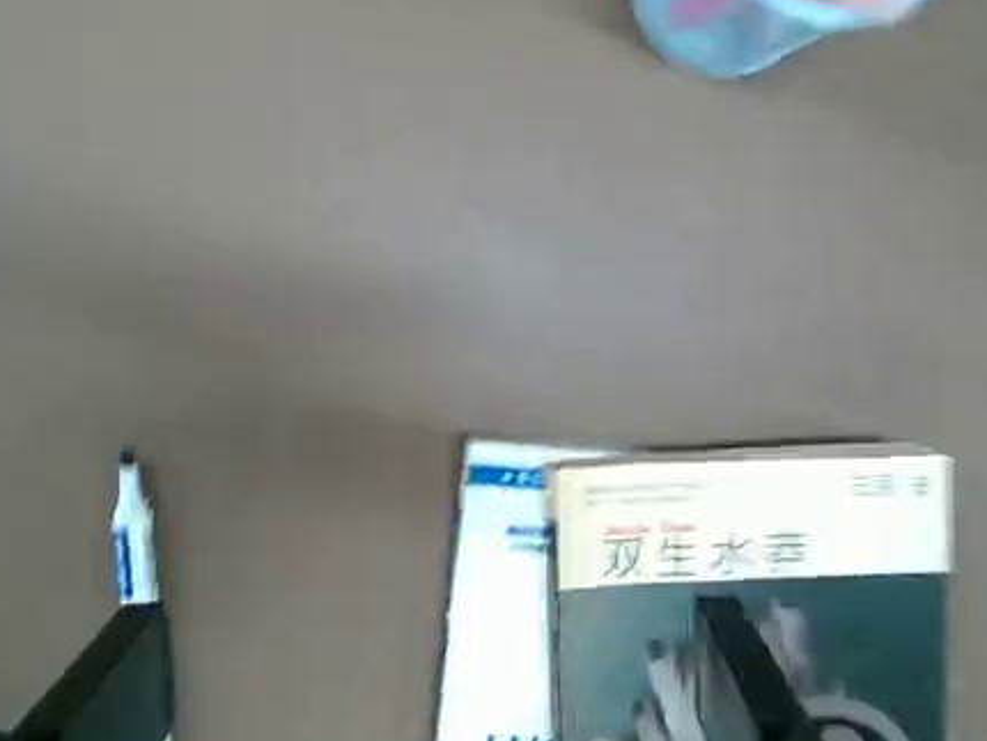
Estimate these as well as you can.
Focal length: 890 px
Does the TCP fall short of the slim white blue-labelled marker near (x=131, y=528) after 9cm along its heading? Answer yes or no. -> Yes.
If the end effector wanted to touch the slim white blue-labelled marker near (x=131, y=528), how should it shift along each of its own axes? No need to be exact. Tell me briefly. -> Shift 14cm left, 6cm down and 19cm forward.
